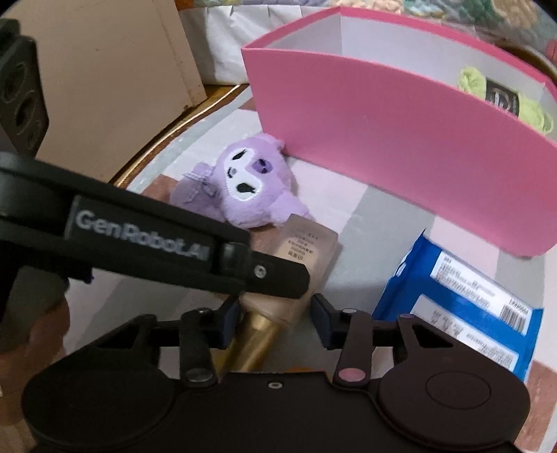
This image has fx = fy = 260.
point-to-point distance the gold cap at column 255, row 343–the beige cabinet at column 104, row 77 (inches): 12.2
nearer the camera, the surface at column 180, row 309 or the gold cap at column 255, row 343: gold cap at column 255, row 343
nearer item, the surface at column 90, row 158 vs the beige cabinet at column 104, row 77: beige cabinet at column 104, row 77
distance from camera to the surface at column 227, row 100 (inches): 12.8
